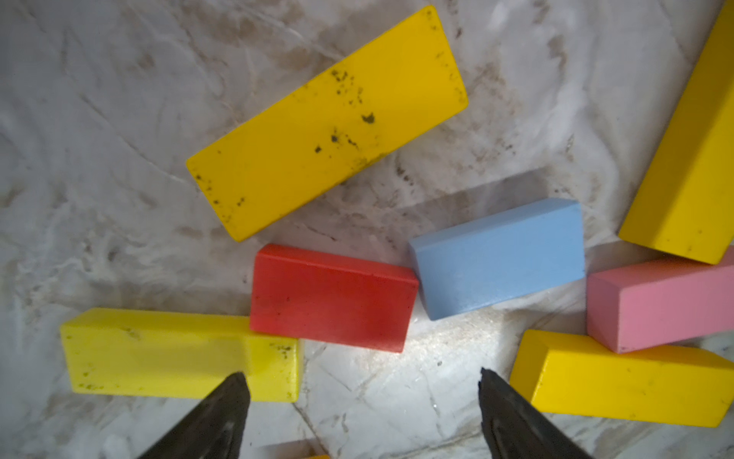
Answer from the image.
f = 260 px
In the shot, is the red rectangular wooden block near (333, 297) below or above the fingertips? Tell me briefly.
In the shot, the red rectangular wooden block near (333, 297) is above the fingertips.

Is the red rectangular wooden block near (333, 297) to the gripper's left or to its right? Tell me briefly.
Looks like left.

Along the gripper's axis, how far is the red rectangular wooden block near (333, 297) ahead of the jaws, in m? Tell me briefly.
About 0.016 m, forward only.

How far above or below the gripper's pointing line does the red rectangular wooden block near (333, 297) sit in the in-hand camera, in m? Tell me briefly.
0.025 m up.

